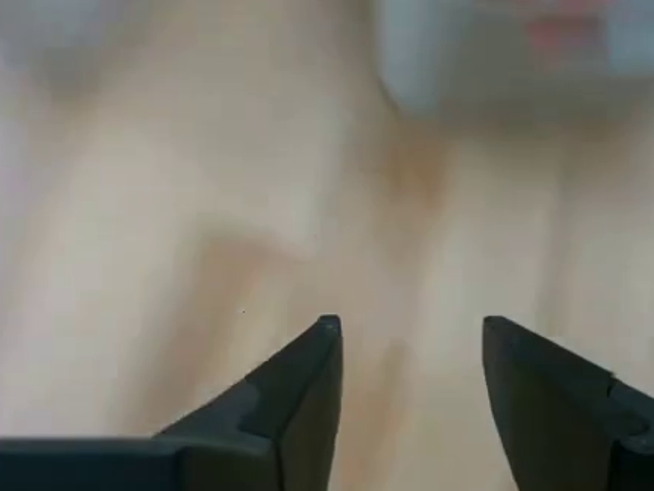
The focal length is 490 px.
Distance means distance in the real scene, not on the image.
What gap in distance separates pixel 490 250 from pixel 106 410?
0.147m

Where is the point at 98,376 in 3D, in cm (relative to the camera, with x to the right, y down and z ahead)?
(-7.7, 4.5, 17.3)

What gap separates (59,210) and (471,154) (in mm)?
156

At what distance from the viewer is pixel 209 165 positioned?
0.190 m

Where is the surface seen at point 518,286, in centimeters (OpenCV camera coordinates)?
(7.2, 1.5, 17.8)

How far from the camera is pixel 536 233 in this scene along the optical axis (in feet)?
0.598

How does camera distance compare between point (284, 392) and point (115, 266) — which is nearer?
point (284, 392)

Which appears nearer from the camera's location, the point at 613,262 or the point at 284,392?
the point at 284,392

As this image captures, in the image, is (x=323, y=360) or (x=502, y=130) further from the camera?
(x=502, y=130)

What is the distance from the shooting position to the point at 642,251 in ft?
0.590

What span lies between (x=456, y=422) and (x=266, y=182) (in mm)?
112

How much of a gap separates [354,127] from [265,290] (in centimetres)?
7.2

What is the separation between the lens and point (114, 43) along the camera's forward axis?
0.198m

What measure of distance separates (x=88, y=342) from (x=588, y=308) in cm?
18.1

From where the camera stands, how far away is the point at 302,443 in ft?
0.226

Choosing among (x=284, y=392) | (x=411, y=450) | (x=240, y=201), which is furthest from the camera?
(x=240, y=201)

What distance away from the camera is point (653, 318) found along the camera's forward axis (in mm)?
174

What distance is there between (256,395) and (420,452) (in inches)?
4.59

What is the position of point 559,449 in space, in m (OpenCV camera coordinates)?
(0.034, 0.030, 0.069)

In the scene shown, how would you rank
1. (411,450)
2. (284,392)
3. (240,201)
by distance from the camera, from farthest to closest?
(240,201)
(411,450)
(284,392)

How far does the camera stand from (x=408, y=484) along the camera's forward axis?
16.4 cm

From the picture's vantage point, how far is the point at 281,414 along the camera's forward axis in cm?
6.4

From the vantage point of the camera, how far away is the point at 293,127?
0.193 metres
